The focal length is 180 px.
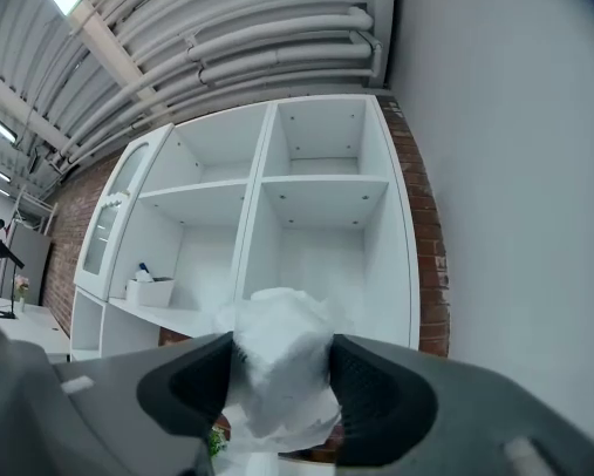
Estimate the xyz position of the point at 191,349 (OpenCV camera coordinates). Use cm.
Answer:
(-4.3, 4.6, 5.7)

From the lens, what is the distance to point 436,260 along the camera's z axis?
542 mm

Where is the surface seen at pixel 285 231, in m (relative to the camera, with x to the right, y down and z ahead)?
(-0.037, -0.021, 0.560)

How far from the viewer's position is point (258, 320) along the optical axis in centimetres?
8.9

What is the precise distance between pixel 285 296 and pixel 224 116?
2.078 feet

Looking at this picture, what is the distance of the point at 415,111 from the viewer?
26.93 inches

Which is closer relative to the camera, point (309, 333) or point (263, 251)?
point (309, 333)

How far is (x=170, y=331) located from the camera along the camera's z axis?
0.54 m

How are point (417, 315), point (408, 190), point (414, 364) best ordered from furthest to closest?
point (408, 190) → point (417, 315) → point (414, 364)

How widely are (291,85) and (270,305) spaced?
131.1 centimetres

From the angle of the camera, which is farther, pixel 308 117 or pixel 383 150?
pixel 308 117

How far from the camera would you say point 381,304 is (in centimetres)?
33.2

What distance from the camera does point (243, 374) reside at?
7.2 centimetres

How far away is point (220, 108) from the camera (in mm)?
1043

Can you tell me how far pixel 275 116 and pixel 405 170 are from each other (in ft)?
1.91

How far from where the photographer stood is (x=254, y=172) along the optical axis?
365 millimetres

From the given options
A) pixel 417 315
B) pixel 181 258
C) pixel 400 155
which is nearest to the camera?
pixel 417 315

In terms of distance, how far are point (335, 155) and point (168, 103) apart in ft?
4.36

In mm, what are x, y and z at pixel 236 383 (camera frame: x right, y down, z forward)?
(-31, 77, 73)

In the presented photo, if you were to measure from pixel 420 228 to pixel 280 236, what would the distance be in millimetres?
511

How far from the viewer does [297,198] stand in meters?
0.40

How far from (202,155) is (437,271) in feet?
3.31

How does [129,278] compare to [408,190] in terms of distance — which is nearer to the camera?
[129,278]
